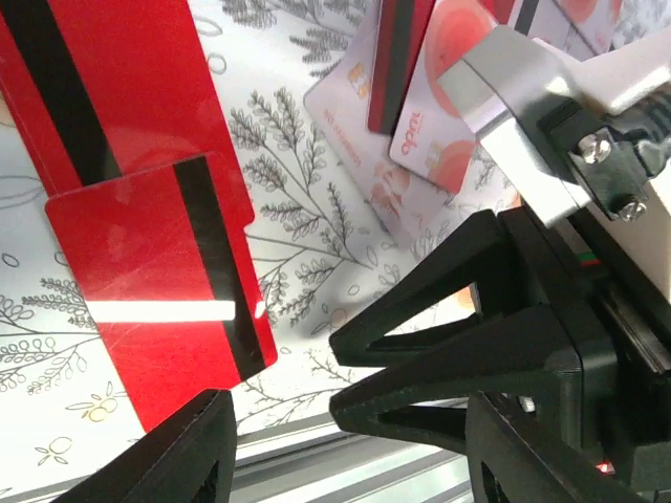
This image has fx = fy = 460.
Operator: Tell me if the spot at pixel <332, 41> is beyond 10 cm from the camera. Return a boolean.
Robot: True
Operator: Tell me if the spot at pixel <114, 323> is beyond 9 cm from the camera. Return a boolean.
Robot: True
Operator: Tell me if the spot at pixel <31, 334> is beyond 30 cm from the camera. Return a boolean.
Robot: False
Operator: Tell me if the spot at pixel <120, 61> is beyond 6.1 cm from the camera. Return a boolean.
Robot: True
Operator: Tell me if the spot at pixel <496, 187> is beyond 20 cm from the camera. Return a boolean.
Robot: True
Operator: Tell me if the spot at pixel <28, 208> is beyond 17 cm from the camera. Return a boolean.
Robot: False
